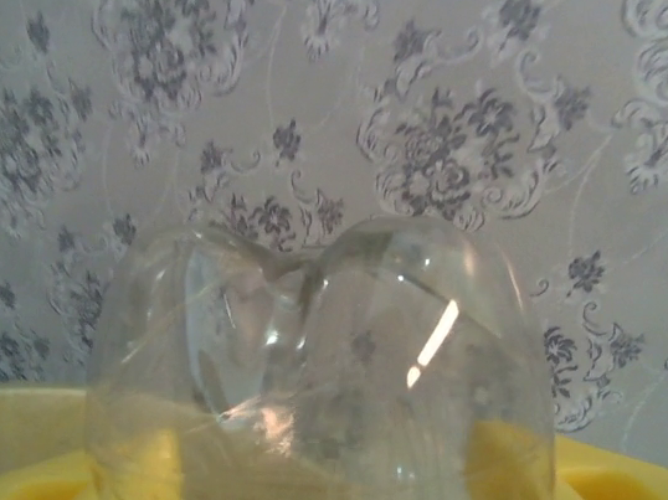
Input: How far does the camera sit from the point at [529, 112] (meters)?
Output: 0.16 meters
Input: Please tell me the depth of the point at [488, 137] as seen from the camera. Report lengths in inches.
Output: 6 inches
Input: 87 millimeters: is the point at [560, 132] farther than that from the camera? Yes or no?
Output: yes
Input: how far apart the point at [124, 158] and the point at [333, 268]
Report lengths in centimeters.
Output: 10 centimeters
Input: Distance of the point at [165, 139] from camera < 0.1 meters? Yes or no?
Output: no
